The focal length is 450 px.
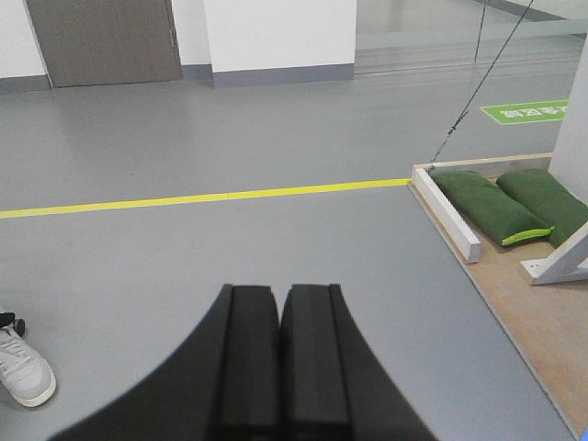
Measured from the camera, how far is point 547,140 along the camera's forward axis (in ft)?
7.15

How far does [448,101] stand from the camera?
263.7 centimetres

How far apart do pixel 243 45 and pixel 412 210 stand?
1750 millimetres

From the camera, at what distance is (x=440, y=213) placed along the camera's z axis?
1.60 meters

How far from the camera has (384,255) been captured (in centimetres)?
149.9

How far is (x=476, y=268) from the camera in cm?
140.3

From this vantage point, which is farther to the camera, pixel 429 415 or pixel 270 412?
pixel 429 415

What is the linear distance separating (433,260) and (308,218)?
473mm

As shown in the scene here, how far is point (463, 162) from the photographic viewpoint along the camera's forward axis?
1.82 metres

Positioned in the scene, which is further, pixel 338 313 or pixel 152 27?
pixel 152 27

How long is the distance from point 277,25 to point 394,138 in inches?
45.74

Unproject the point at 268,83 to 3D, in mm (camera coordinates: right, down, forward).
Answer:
(-89, -790, 3054)

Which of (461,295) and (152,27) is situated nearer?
(461,295)

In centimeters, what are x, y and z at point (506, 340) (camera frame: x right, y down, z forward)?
(58.4, 36.4, 118.7)

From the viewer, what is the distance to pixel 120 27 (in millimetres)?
3033

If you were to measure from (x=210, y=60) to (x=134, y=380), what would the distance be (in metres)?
2.49

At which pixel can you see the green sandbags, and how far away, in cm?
[482, 207], 155.0 cm

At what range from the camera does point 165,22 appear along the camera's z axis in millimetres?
3030
